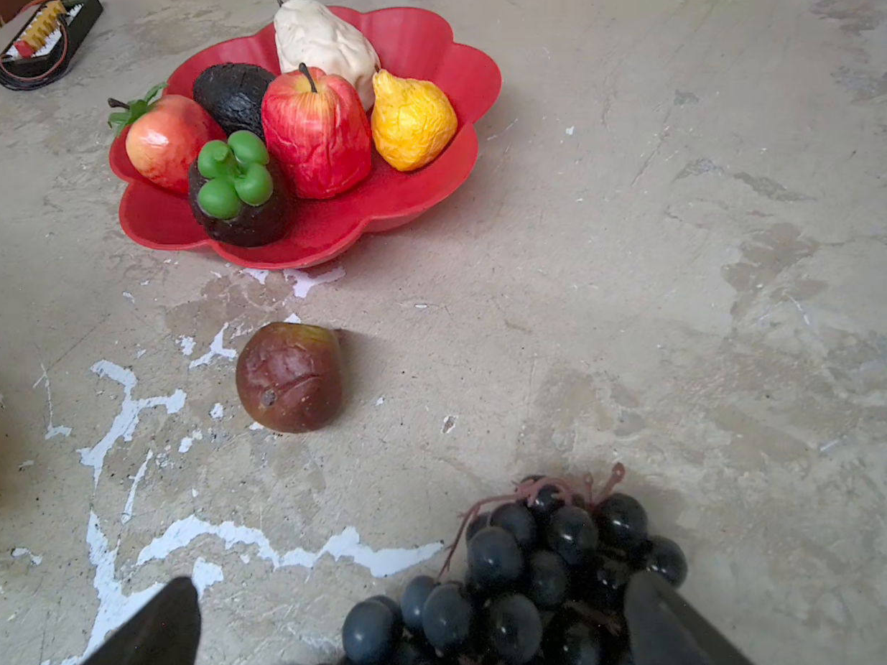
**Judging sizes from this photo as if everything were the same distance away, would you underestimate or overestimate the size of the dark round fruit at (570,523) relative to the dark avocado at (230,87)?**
Overestimate.

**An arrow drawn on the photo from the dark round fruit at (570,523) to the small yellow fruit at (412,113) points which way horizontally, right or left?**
Left.

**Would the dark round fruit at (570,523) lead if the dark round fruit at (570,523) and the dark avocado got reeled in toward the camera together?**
Yes.

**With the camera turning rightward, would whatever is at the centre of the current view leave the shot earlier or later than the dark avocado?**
Later.

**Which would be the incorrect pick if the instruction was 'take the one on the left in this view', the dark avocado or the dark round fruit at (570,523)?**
The dark round fruit.

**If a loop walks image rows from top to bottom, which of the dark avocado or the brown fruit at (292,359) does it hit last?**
The brown fruit.

